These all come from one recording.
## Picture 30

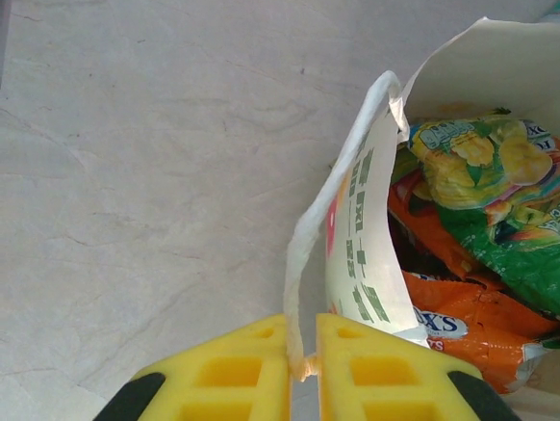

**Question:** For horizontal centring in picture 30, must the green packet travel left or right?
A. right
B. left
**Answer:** B. left

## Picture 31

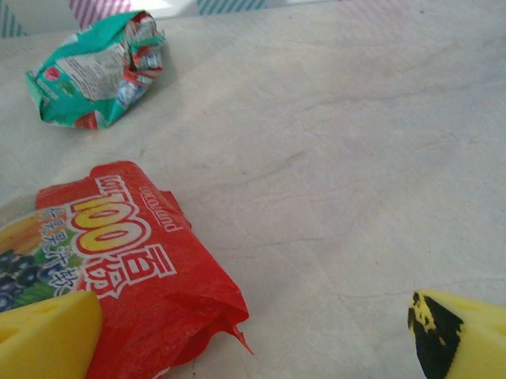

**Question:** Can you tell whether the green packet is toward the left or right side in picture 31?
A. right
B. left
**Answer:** B. left

